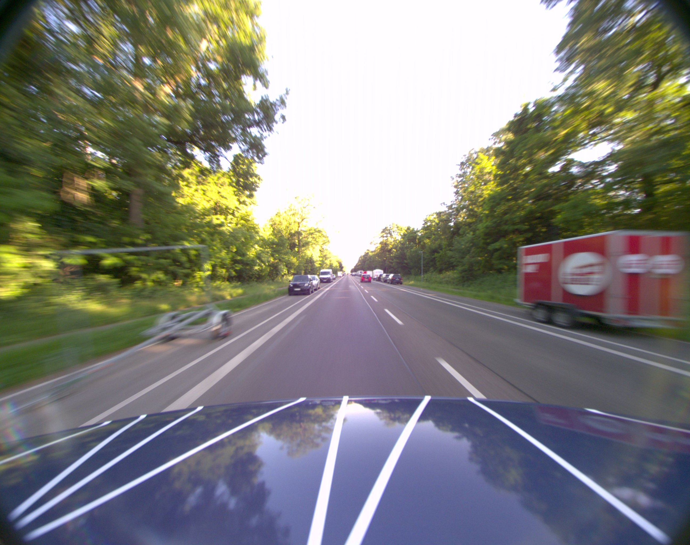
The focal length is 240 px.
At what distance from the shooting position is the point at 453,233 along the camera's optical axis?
1775 inches

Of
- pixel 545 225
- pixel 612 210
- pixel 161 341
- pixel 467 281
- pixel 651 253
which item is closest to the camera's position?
pixel 161 341

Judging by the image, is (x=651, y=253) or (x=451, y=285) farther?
(x=451, y=285)

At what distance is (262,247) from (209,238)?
12.8m

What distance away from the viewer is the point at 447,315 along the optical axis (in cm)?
963

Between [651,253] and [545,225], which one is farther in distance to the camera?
[545,225]

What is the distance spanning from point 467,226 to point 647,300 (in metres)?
33.4

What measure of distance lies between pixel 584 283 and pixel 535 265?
5.76 feet

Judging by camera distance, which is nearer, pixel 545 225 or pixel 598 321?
pixel 598 321

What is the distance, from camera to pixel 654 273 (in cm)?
564

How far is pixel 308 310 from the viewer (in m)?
11.2

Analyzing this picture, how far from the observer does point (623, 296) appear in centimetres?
565

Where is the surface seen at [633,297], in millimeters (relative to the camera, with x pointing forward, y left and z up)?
(5656, -6702, -525)

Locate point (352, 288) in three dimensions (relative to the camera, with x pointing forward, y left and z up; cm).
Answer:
(2514, -62, -138)

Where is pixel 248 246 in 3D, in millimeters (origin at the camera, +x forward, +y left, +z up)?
(24841, 10033, 2910)

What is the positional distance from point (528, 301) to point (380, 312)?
17.2 ft

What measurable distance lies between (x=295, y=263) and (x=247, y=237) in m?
18.8

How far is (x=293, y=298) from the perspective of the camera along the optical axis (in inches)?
665

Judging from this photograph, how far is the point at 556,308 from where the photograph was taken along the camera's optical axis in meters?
7.25

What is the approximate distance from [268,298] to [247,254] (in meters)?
9.78

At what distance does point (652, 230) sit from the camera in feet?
47.6

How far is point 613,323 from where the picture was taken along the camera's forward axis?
5.71 m

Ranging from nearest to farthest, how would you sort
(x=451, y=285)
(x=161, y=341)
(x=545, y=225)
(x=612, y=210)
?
1. (x=161, y=341)
2. (x=612, y=210)
3. (x=545, y=225)
4. (x=451, y=285)
